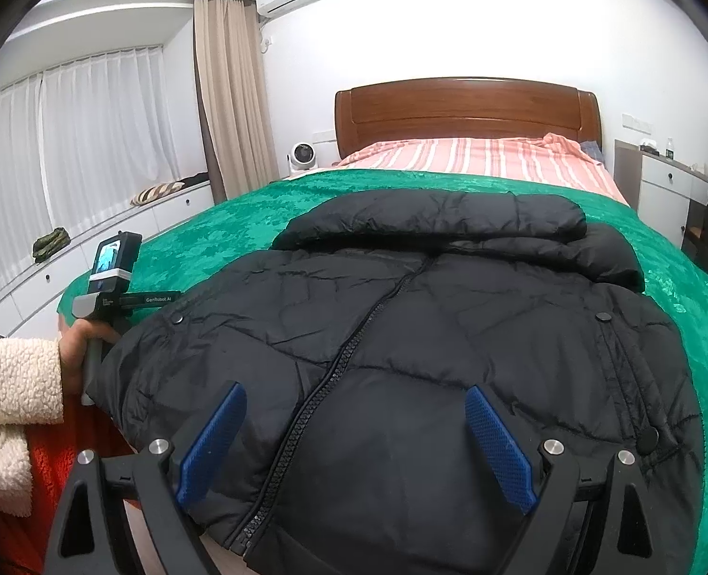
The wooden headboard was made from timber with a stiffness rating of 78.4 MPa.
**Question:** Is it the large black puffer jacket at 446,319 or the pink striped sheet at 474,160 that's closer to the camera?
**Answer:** large black puffer jacket

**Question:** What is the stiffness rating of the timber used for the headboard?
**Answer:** The timber has a stiffness rating of 78.4 MPa.

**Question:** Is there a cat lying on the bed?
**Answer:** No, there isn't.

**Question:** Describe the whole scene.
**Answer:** A black puffer jacket is spread out on a bed with a green cover, in a bedroom with white walls, pale curtains and a wooden headboard. Two gripper jaws with blue pads reach in from the bottom of the view. On the left, a person in a fluffy cream sleeve holds a dark handheld device with a small screen.

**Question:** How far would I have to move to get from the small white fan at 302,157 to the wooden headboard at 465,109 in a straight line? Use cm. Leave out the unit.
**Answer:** 136.6

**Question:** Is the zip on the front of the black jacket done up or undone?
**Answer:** The zip is done up.

